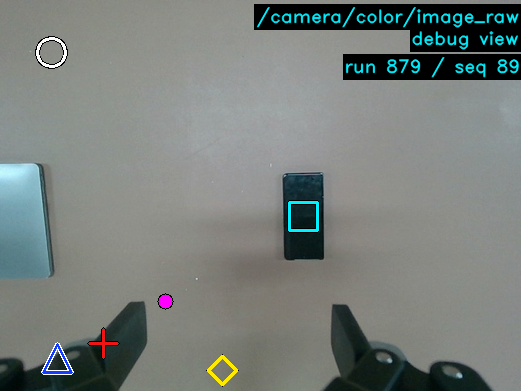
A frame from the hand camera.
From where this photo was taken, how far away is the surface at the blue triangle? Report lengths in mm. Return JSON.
{"value_mm": 105}
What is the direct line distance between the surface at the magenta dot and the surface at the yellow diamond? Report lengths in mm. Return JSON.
{"value_mm": 175}
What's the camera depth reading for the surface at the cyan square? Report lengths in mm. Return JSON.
{"value_mm": 561}
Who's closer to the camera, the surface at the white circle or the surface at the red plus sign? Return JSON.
{"value": "surface at the red plus sign"}
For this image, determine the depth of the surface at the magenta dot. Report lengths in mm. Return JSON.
{"value_mm": 591}
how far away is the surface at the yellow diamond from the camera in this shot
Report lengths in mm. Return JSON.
{"value_mm": 607}
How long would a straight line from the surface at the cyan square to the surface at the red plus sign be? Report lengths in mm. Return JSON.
{"value_mm": 465}
